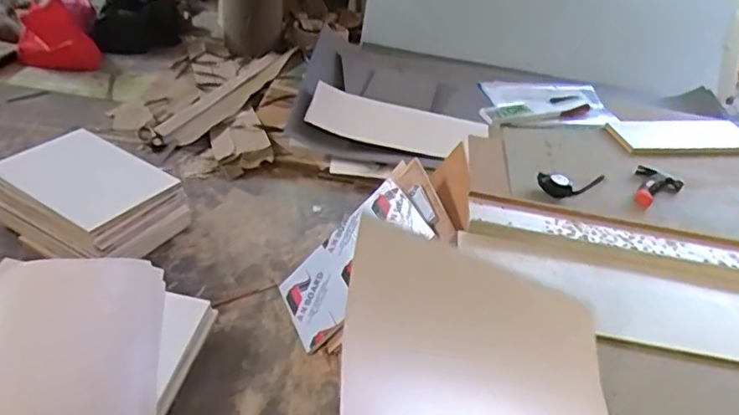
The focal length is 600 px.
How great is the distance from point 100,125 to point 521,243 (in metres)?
1.85

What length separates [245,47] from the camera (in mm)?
2812

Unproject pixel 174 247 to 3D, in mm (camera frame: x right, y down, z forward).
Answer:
(-655, 134, 2002)

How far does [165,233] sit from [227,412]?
664 mm

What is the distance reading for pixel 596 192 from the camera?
1279 mm

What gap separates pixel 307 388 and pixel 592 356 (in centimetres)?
97.4

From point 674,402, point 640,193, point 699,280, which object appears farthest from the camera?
point 640,193

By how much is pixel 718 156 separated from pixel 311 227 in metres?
1.32

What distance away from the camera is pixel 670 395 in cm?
86.6

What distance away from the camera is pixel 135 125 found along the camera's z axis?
243.4 centimetres

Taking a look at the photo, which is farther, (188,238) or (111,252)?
(188,238)

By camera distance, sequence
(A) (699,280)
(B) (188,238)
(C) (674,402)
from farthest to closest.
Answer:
(B) (188,238) > (A) (699,280) > (C) (674,402)

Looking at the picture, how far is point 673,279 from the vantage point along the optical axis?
1087 millimetres

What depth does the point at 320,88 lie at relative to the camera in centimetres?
245.2

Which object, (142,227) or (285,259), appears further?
(285,259)

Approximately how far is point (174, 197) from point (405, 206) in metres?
0.75

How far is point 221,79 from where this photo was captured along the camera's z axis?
8.914 feet

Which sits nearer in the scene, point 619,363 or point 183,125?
point 619,363

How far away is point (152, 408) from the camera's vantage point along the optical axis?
5.038ft

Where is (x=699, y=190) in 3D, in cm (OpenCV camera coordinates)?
(75.3, -3.9, 136.1)

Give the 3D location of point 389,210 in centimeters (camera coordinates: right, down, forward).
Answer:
(6.0, 0.9, 180.7)

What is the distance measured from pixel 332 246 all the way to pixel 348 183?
498 mm

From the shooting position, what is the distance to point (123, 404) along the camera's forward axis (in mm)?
1585
